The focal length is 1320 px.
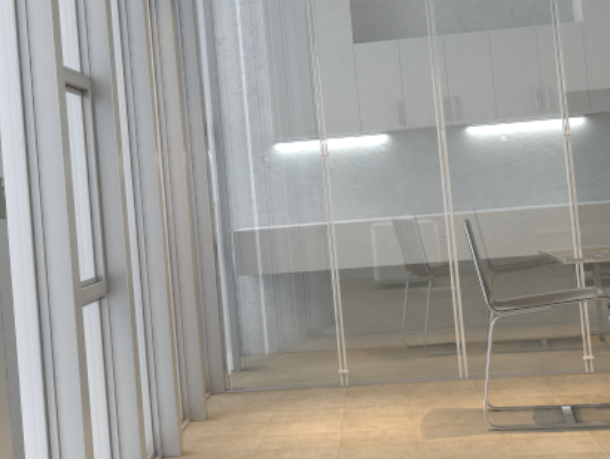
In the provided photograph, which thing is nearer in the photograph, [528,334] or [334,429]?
[334,429]

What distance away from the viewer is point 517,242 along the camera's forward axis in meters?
7.60

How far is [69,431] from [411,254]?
3867 millimetres

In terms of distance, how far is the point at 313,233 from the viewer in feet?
25.0

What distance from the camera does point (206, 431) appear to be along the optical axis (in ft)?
21.2

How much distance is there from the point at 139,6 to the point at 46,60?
187cm

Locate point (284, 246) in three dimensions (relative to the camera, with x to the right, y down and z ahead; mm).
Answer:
(-119, 97, 7654)

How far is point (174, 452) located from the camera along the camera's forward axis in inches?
231

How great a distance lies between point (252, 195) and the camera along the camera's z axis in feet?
25.2

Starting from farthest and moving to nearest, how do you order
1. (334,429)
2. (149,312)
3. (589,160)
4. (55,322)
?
(589,160), (334,429), (149,312), (55,322)

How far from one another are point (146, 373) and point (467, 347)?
2.43 metres

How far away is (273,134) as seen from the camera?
7638 millimetres

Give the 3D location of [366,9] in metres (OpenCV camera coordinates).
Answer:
(0.35, -1.26, 7.60)

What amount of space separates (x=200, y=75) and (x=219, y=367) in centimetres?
170

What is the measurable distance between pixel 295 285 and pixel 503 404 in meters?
1.48

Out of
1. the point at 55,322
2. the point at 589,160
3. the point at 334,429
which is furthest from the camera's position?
the point at 589,160

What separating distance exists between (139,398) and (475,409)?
221 cm

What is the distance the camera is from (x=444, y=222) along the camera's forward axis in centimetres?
764

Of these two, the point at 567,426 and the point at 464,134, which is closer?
the point at 567,426

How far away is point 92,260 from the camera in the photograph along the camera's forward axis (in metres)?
4.87

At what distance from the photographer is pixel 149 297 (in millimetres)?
5847

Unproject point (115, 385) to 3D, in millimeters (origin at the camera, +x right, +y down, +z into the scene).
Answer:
(-710, 583, 4942)

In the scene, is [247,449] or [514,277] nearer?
[247,449]
